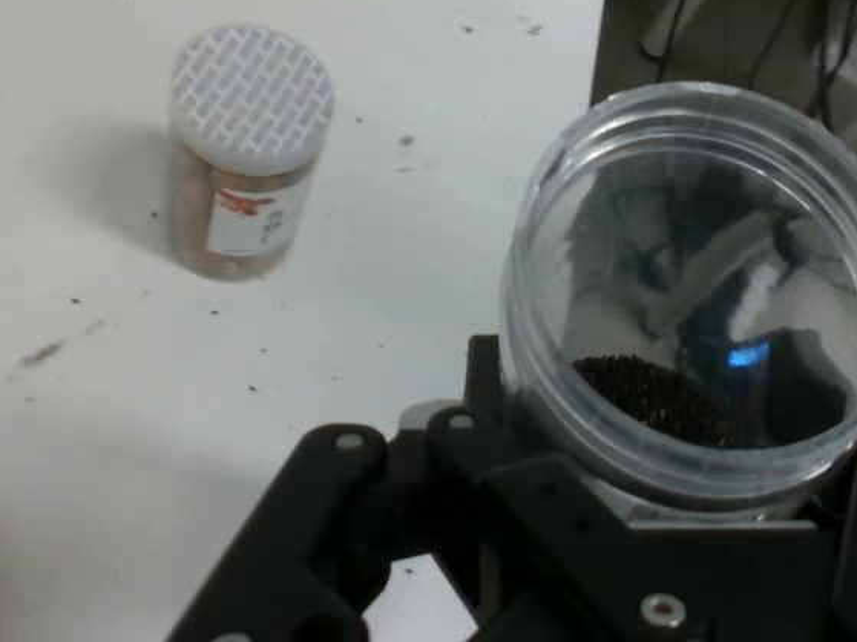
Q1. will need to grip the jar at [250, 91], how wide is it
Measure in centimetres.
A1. Probably around 5.8 centimetres.

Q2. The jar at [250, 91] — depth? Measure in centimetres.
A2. Maybe 37.3 centimetres.

